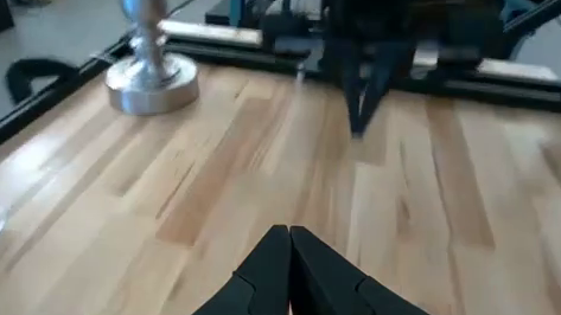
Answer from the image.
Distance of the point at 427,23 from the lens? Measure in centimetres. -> 32.1
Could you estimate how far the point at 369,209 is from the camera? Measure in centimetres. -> 38.8
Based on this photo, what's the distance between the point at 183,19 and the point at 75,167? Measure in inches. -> 125.6
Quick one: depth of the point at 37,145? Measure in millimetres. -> 438
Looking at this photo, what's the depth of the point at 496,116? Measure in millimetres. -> 561
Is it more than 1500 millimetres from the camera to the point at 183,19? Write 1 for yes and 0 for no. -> 1
